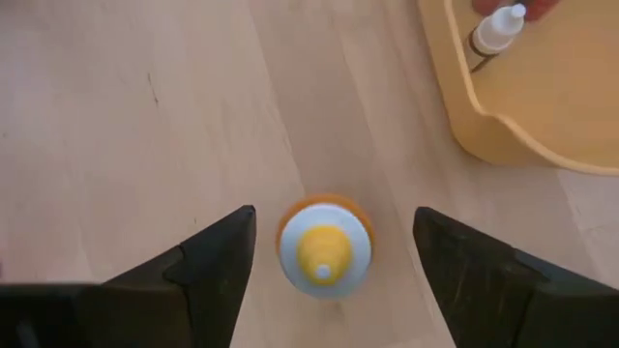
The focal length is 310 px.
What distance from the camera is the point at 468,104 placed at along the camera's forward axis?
0.14 meters

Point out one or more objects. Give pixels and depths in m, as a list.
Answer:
- orange-capped bottle (324, 248): 0.083 m

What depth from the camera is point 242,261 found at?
91 millimetres

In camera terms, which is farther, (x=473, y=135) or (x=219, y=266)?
(x=473, y=135)

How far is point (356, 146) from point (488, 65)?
0.295ft

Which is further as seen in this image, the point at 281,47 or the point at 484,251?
the point at 281,47

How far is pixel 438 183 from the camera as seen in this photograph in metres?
0.18

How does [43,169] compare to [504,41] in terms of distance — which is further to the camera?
[43,169]

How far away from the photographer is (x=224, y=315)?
3.14 inches

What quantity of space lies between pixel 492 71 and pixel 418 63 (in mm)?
42

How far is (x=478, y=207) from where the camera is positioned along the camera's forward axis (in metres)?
0.18

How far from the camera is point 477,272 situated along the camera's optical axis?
7.4 cm

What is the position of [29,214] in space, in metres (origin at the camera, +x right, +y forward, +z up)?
(-0.179, 0.198, -0.028)

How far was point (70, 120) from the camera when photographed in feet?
0.66

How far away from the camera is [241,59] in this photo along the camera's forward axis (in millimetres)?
197

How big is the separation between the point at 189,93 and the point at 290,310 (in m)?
0.15

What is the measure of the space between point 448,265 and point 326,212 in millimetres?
37

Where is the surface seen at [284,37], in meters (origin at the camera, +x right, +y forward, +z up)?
(-0.015, 0.196, 0.084)
